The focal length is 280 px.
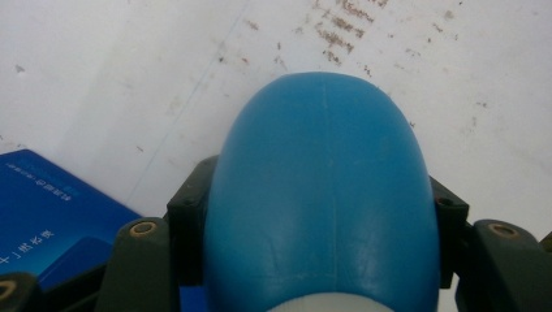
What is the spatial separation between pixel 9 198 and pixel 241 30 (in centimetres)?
18.6

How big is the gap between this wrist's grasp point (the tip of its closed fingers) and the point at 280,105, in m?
0.039

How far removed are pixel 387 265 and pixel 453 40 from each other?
0.198 metres

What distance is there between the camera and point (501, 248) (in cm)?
6.2

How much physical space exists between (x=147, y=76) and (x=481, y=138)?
0.255 m

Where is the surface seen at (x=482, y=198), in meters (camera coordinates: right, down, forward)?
(0.167, 0.034, 0.227)

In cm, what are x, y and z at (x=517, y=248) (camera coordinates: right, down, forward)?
(5.4, 2.1, 6.2)

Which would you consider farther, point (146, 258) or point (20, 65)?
point (20, 65)

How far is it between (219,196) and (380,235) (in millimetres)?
41

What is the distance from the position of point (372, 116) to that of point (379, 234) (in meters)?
0.034

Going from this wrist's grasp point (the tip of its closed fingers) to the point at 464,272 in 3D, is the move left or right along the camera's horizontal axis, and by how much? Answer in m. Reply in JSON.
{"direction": "right", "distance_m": 0.040}

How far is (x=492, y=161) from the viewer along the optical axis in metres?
0.218

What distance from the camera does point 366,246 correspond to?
0.062 metres

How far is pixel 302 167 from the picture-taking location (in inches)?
2.77

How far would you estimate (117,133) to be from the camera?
0.719 feet

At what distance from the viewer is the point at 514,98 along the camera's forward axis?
0.205 m

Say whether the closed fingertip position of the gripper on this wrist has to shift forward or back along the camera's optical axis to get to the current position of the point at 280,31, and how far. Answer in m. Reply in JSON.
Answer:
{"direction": "forward", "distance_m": 0.084}

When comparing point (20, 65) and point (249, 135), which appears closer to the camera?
point (249, 135)

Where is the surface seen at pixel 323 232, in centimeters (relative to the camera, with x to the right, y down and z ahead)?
(1.1, 1.7, 6.3)

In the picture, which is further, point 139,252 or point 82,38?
point 82,38

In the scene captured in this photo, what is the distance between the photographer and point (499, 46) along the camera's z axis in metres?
0.196

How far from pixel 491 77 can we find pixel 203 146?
0.715 ft

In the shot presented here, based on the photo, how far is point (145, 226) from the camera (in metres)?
0.073

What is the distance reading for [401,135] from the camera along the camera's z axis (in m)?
0.080

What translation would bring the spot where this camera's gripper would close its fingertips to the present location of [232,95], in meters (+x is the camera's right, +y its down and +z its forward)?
(-0.042, -0.053, 0.096)
